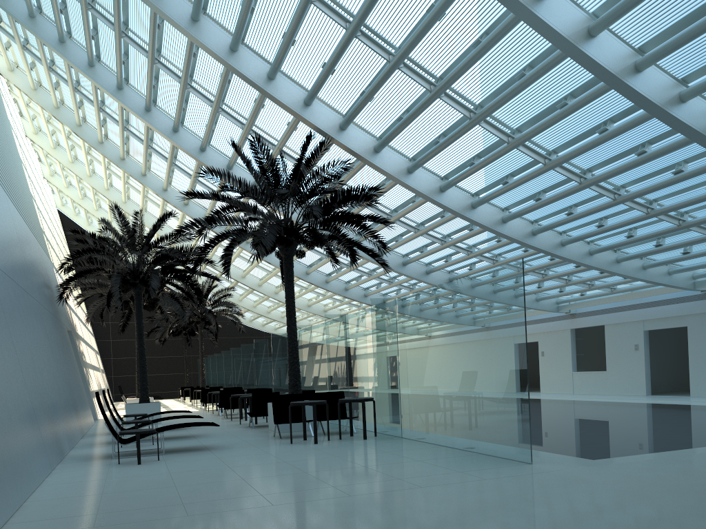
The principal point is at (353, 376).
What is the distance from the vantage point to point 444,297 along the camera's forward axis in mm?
9620

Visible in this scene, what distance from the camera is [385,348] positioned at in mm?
11284

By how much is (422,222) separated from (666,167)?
7416 mm

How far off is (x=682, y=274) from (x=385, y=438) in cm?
1187

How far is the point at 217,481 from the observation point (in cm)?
753

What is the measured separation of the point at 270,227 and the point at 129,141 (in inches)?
531

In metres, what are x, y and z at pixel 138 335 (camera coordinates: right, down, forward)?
(-6.56, -1.26, 18.37)

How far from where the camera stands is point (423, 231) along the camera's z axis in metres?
17.8

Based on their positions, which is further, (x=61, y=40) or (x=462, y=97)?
(x=61, y=40)

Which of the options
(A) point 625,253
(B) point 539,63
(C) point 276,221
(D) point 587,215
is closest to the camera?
(B) point 539,63

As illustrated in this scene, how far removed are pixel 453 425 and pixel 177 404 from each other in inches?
977

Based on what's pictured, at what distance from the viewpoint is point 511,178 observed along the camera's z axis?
13.9 metres

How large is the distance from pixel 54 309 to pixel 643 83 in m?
15.4

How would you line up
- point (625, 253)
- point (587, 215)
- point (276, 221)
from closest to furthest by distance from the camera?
point (276, 221) < point (587, 215) < point (625, 253)

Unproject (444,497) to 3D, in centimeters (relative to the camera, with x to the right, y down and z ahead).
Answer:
(91, 120, 596)

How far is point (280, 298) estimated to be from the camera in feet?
105

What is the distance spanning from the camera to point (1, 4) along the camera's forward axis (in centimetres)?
1700

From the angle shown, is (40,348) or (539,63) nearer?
(539,63)

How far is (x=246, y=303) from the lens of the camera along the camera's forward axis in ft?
123

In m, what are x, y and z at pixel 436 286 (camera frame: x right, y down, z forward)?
(1.37, -1.46, 9.84)

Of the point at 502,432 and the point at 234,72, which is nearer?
the point at 502,432

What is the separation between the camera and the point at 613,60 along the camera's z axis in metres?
9.00

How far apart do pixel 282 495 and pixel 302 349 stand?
10.4 metres
